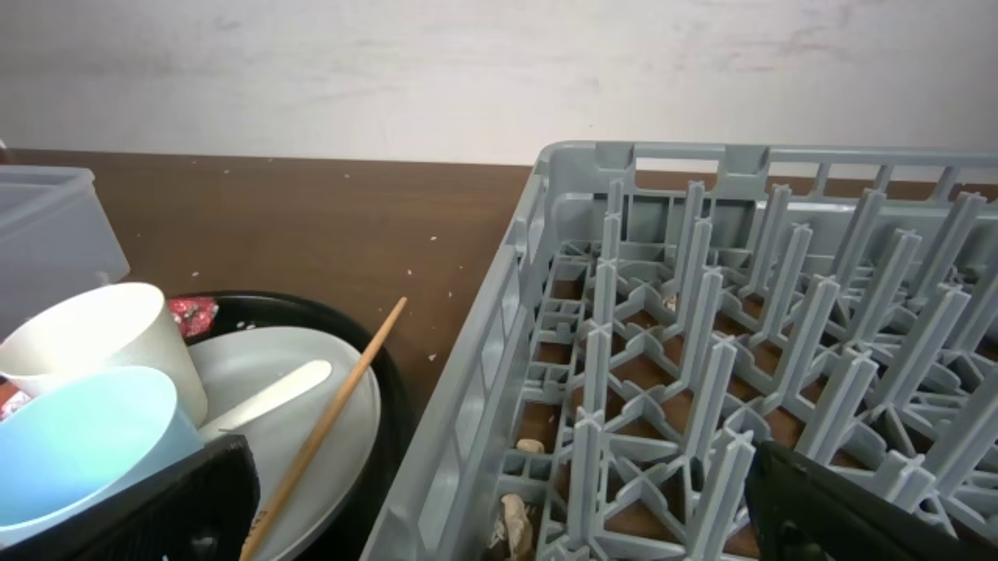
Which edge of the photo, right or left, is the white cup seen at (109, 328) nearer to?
Left.

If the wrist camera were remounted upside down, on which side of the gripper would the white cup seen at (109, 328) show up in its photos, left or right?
Right.

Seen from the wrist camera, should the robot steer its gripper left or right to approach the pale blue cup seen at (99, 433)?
Left.

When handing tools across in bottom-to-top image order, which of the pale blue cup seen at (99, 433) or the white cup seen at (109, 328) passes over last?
The white cup.

